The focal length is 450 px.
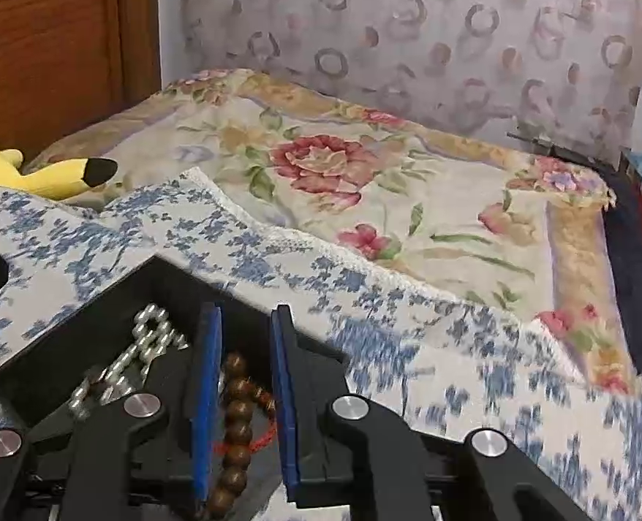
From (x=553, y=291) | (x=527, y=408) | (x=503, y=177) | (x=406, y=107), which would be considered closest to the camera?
(x=527, y=408)

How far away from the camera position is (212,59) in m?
2.060

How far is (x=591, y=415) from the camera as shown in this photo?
0.854 feet

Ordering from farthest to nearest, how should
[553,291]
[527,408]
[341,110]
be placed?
[341,110] → [553,291] → [527,408]

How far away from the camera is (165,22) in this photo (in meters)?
1.905

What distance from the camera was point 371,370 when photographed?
0.279m

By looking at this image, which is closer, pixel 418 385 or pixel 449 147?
pixel 418 385

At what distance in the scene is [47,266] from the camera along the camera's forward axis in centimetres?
30.4

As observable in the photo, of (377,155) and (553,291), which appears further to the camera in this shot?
(377,155)

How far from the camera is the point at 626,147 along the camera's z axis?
1.655 m

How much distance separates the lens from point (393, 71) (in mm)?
1857

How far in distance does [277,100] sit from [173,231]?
0.743 metres

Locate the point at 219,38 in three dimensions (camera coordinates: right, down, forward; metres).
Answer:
(-0.474, -1.089, 1.979)

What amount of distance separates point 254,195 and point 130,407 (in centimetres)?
85.2

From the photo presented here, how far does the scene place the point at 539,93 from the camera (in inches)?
67.04

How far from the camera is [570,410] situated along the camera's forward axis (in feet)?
0.864

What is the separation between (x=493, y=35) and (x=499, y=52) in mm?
79

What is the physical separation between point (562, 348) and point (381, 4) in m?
1.602

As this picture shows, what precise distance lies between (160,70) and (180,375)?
2.363 metres

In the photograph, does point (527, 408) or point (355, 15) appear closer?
point (527, 408)

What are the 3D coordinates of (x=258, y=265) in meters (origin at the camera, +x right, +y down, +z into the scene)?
(-0.092, 0.008, 0.659)

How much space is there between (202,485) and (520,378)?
26.9cm

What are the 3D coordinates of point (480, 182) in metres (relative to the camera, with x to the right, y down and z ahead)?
(0.402, -0.184, 1.067)
